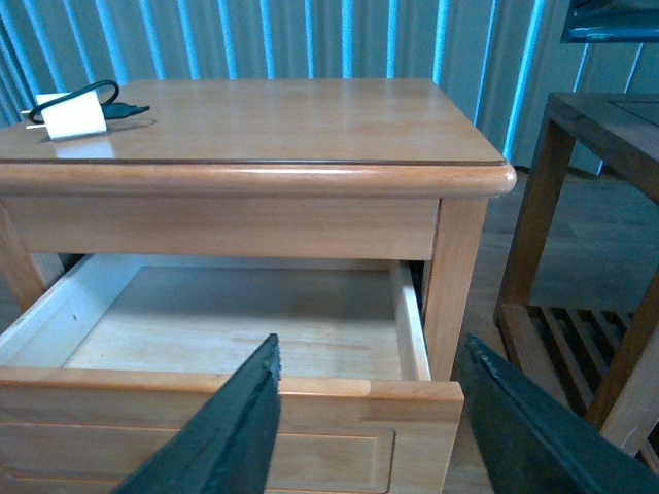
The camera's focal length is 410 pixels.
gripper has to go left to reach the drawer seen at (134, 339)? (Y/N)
Y
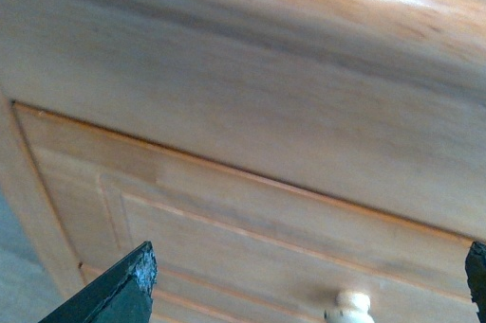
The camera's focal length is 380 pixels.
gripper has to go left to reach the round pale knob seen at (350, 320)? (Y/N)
N
